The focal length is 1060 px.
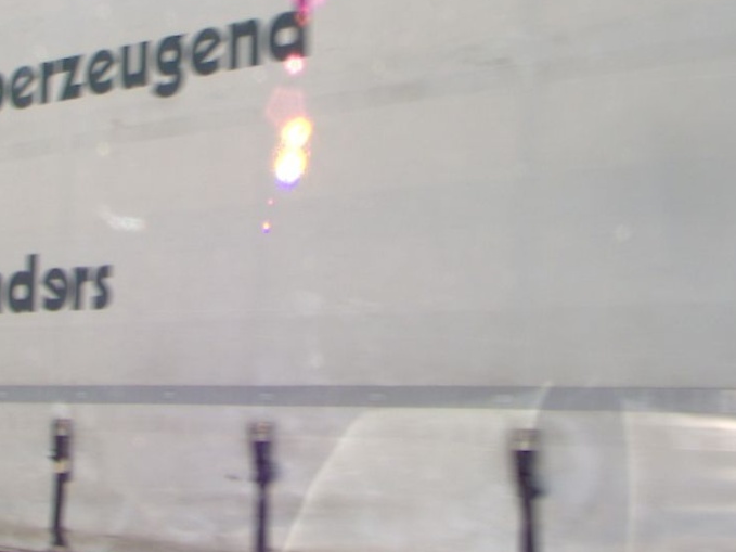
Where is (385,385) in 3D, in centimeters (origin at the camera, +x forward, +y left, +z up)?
(258, -4, -26)

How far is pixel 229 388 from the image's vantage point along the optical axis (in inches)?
110

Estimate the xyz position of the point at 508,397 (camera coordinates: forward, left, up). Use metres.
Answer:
(2.47, -0.31, -0.27)

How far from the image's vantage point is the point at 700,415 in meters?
2.36

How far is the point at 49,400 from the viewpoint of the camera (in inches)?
122

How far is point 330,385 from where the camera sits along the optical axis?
2666mm

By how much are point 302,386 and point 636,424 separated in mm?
803

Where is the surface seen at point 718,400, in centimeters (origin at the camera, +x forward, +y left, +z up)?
(230, -71, -26)

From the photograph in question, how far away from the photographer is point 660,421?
251cm

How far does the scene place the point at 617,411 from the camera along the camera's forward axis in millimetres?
2422

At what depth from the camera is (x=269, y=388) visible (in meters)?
2.72

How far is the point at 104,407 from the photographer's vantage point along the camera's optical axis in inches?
122

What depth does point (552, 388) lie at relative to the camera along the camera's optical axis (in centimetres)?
246

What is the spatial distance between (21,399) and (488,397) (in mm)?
1502
